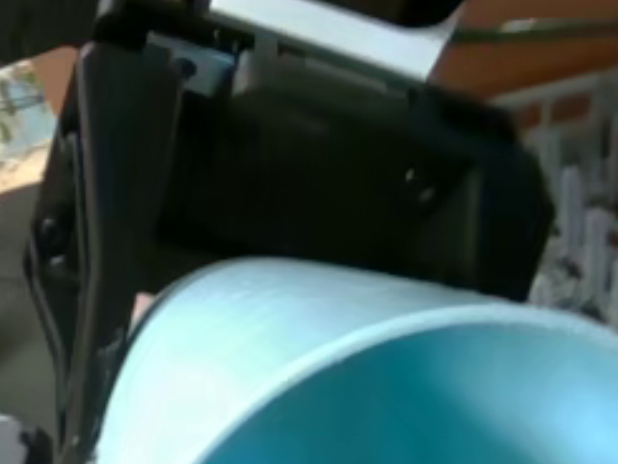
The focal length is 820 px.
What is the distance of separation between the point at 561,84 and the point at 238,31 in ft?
2.123

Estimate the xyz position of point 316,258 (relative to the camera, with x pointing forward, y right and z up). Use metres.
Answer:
(0.185, 0.001, -0.006)

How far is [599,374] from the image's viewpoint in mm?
107

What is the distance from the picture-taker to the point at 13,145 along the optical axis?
269.9cm

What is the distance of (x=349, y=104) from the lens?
175 millimetres

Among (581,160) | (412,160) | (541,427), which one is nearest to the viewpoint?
(541,427)

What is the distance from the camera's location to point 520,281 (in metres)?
0.182

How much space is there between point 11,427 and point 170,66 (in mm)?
367

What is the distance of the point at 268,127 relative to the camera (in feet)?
0.572

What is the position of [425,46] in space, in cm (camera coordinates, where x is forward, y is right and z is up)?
(17.9, 2.2, 3.8)

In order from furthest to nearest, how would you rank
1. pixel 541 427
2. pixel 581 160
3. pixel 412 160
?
pixel 581 160 → pixel 412 160 → pixel 541 427

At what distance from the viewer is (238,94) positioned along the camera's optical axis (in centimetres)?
17.2

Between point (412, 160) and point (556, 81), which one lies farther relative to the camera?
point (556, 81)

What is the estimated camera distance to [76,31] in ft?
0.782

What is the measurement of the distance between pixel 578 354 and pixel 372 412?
5.7 cm

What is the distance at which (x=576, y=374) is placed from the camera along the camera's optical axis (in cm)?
11.0

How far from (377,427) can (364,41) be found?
0.079m

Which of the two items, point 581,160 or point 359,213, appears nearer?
point 359,213

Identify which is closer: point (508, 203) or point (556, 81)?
point (508, 203)

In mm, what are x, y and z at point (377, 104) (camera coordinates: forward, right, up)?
(178, 13, 26)

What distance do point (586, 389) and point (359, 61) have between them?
9.4 cm

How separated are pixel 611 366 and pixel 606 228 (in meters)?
0.639

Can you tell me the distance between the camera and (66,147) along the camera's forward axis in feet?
0.503
